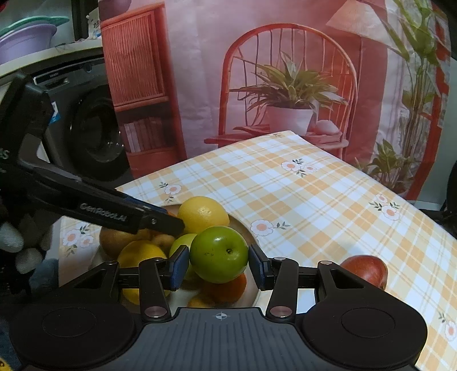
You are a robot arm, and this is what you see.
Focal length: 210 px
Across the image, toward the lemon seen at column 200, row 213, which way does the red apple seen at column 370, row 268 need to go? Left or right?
left
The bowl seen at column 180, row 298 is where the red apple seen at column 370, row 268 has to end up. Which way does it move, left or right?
left
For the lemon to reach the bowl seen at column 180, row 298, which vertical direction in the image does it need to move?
down
